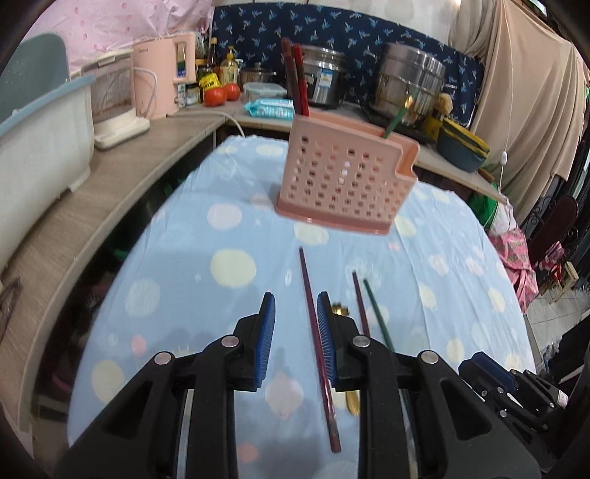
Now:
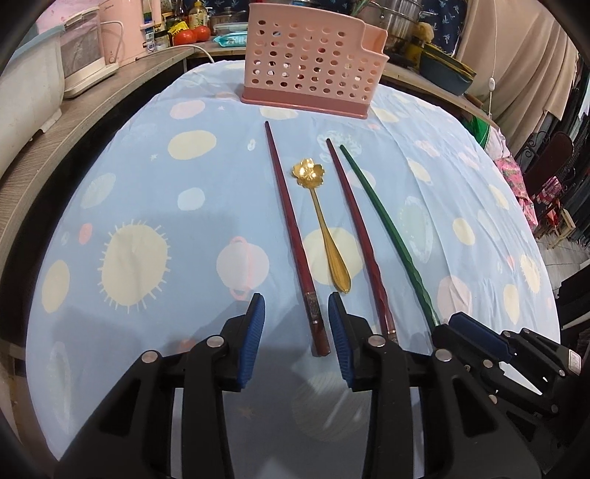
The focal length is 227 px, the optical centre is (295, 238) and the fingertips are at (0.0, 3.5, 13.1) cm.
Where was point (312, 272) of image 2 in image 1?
[334, 401]
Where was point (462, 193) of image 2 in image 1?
[462, 309]
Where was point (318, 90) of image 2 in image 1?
[349, 211]
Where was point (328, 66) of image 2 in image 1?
[362, 189]
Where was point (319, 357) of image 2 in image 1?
[333, 453]
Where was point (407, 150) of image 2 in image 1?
[420, 273]
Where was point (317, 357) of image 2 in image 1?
[332, 453]
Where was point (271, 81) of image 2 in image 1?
[307, 199]
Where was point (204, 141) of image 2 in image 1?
[245, 268]
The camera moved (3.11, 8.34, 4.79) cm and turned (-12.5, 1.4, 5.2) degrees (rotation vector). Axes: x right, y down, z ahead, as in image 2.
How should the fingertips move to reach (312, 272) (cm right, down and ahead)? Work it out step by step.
Match in image 1: (334, 401)
Lens distortion: too large to triangulate
Depth ≈ 14.9 cm
Right of the camera = (x - centre x) * depth / focal length = (312 - 295) * 14.9 / 227 = 1.1 cm
Down from the camera = (y - centre y) * depth / focal length = (272 - 238) * 14.9 / 227 = 2.2 cm
From the fingertips = (right, down, depth) - fingertips = (1.1, 2.2, 14.9) - (0.0, 3.5, 13.1) = (1.1, -1.3, 1.8) cm
Would the fingertips close on that exact spot? no
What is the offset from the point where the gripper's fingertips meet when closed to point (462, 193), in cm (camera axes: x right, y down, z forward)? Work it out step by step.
Match in image 1: (462, 309)
Lens distortion: too large to triangulate
Depth ≈ 23.0 cm
Right of the camera ≈ 21.5 cm
Down from the camera ≈ -5.8 cm
From the fingertips = (right, down, depth) - fingertips = (21.5, -5.8, 23.0) - (0.0, 3.5, 13.1) = (21.5, -9.3, 9.9) cm
Would the fingertips close on that exact spot? no
